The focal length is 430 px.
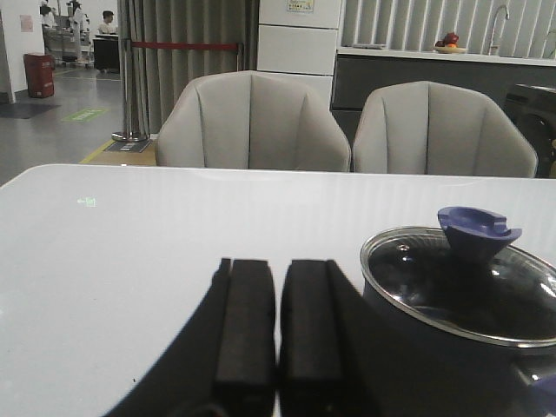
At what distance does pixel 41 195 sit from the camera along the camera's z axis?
0.677 metres

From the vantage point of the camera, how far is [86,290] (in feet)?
1.488

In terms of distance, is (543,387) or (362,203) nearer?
(543,387)

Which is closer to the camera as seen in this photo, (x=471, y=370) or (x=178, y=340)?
(x=178, y=340)

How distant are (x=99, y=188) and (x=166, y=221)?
0.180 meters

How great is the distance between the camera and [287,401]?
0.078 metres

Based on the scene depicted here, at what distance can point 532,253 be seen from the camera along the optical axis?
23.63 inches

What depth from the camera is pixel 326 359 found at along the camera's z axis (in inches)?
3.25

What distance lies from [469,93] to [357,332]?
124.4 cm

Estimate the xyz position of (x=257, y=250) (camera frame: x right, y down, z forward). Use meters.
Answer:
(-0.027, 0.078, 0.558)

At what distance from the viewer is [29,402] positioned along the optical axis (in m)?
0.318

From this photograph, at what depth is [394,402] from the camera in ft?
0.206

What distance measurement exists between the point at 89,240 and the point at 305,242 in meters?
0.283

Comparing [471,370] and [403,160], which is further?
[403,160]

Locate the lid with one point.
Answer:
(521, 296)

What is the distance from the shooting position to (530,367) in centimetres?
27.8

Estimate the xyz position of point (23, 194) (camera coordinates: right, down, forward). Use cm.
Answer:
(-39.9, 0.5, 67.9)

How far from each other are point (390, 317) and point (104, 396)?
0.225 meters
